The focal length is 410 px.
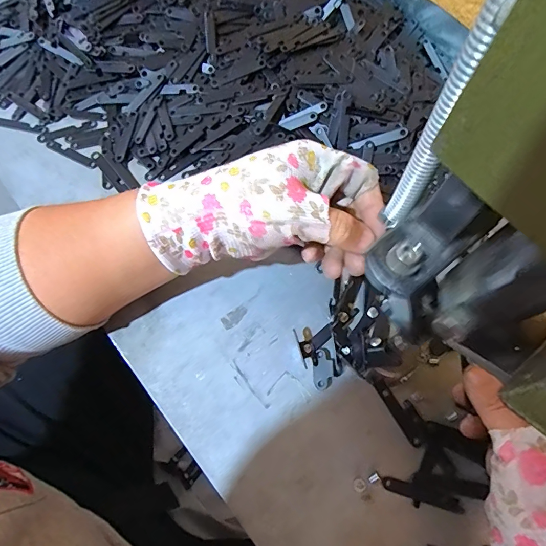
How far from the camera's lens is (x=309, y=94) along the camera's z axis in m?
0.354

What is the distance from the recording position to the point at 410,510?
267 mm

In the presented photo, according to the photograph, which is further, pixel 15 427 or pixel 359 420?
pixel 15 427

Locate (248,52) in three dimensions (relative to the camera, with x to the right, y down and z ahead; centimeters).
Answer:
(-2.2, -19.7, 36.5)

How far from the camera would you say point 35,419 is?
43.8cm

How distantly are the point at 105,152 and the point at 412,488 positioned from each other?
1.163ft

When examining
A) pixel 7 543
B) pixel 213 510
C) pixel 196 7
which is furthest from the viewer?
pixel 213 510

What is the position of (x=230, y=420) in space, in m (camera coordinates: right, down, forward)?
(-0.030, 0.103, 0.284)

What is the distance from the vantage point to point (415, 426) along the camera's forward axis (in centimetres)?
28.5

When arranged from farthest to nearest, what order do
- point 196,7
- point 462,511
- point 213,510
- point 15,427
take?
point 213,510 → point 15,427 → point 196,7 → point 462,511

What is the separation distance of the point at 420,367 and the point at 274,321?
0.114 meters

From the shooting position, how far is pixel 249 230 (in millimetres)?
235

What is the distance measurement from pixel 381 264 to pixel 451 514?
206 millimetres

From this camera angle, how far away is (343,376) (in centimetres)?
29.5

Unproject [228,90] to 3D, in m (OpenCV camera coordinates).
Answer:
(-0.039, -0.162, 0.362)

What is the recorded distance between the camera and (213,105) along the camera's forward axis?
0.359 metres

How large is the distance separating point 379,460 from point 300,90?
0.982 ft

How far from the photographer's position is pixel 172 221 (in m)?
0.241

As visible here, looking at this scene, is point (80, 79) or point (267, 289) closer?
point (267, 289)

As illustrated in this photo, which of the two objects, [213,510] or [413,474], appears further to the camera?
[213,510]

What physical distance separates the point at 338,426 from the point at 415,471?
0.058 metres

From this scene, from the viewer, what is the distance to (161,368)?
29.6cm

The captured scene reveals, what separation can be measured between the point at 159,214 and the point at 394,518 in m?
0.246
